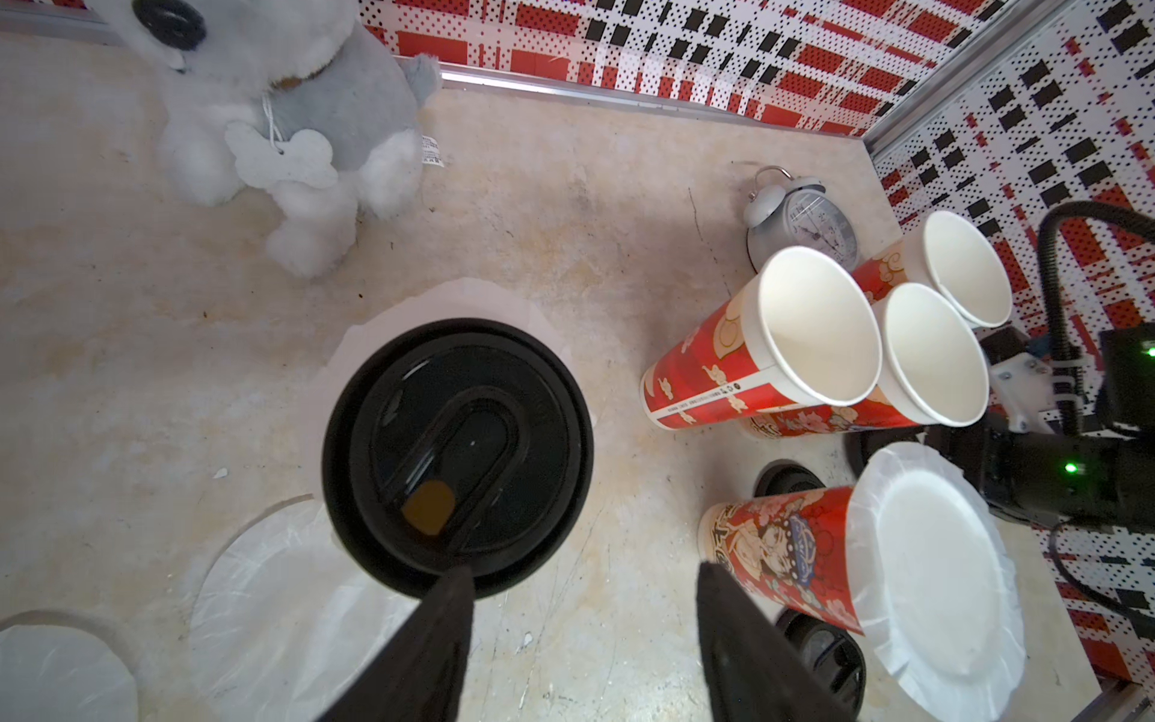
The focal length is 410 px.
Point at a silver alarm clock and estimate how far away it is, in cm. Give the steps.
Location: (791, 214)
Edge pixels: (744, 218), (846, 217)
Size in the image = √((846 - 744)² + (218 - 217)²) = 102 px
Actual size ≈ 11.8 cm
Distance from the camera = focal length × actual size / size in the image = 410 × 11.8 / 102 = 47.4 cm
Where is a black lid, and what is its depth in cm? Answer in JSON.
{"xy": [459, 440], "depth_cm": 13.0}
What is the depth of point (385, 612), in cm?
26.1
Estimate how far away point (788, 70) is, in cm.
53.8
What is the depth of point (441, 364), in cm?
13.1
